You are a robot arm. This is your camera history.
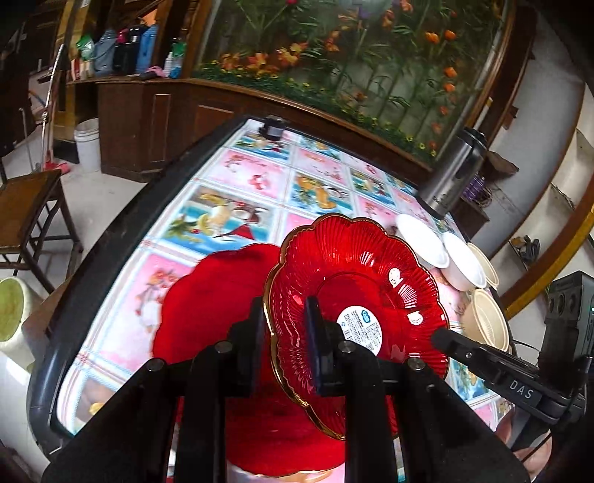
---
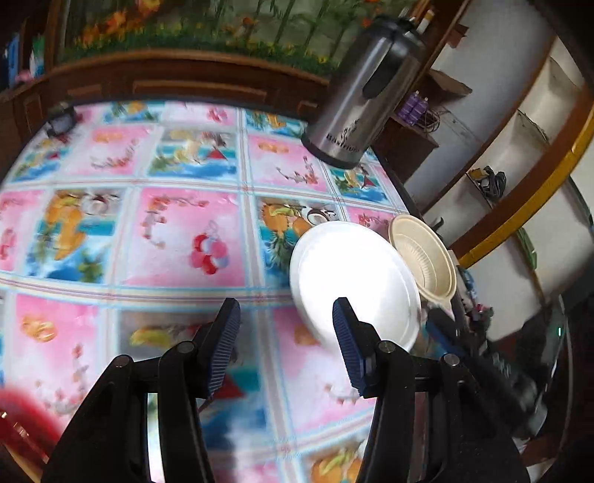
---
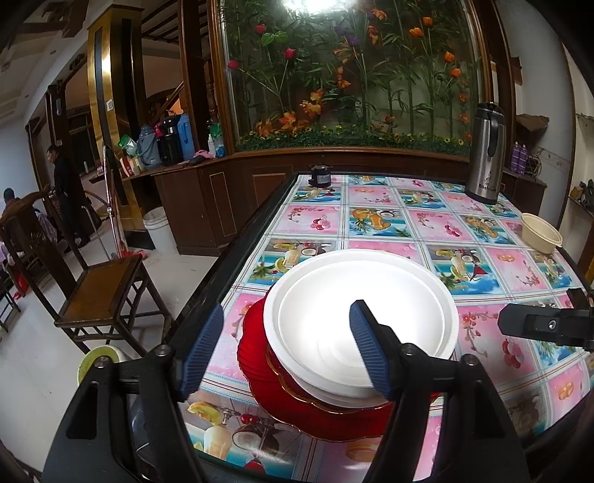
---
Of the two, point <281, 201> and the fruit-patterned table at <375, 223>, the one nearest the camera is the fruit-patterned table at <375, 223>.
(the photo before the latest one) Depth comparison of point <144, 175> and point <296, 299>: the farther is point <144, 175>.
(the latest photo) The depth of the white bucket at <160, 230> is 1.734 m.
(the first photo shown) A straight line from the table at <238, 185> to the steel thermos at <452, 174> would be 0.595 m long.
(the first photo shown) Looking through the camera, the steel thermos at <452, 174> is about 0.514 m away.
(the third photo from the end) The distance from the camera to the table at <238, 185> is 0.361 m.
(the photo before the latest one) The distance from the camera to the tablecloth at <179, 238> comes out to 0.221 m.
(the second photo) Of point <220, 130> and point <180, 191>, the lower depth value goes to point <180, 191>.
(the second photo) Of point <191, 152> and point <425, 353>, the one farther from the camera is point <191, 152>.
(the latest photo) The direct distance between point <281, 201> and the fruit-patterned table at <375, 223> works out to 0.248 m.
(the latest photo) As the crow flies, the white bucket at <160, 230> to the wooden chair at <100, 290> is 1.072 m.
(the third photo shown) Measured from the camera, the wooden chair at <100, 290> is 0.741 m away.
